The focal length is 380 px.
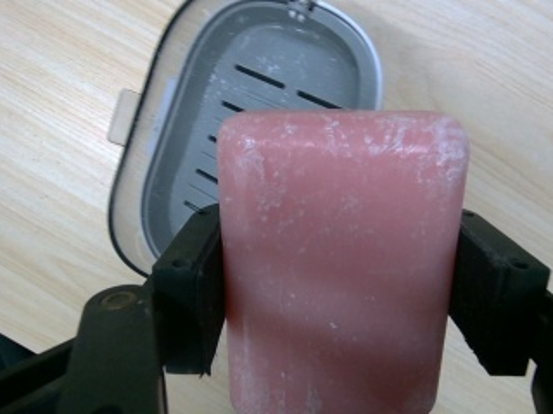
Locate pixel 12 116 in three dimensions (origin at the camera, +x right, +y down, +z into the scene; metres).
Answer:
(-0.147, -0.051, 0.218)

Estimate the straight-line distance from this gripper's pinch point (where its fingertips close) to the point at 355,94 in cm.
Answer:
5.5

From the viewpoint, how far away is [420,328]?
0.079 m

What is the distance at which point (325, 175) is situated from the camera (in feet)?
0.238

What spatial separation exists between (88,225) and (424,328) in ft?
0.659

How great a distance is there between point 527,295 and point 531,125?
13.9cm

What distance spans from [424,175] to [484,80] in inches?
5.28

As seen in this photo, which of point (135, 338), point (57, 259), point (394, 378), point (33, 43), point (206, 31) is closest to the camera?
point (135, 338)

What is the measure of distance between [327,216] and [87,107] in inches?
7.24

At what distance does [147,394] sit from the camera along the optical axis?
5.0 cm

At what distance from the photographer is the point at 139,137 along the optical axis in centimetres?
15.2

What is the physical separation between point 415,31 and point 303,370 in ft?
0.526

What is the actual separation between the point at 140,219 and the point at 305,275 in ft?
0.380

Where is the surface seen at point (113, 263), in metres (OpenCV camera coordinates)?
(-0.094, 0.033, 0.224)

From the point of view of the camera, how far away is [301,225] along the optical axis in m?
0.076

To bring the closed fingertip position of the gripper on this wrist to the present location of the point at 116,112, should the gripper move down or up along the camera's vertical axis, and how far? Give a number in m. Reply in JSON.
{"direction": "up", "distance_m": 0.039}

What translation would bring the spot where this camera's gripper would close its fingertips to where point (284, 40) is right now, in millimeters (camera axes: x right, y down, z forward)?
(-13, -74, 41)

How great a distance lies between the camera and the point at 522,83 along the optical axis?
16.8cm

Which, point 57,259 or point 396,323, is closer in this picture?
point 396,323

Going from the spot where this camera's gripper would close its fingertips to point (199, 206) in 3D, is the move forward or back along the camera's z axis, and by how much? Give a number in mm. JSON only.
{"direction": "forward", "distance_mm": 65}

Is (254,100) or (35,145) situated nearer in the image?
(254,100)

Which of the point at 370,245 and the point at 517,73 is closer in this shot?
the point at 370,245

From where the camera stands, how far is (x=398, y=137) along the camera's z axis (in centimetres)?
7.0

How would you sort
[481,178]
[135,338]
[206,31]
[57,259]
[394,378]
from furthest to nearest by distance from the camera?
[57,259]
[481,178]
[206,31]
[394,378]
[135,338]

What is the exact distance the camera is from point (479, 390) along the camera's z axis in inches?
7.85

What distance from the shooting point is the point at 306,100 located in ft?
0.499

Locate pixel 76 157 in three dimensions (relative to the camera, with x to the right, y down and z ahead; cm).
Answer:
(-11.1, -2.8, 21.6)
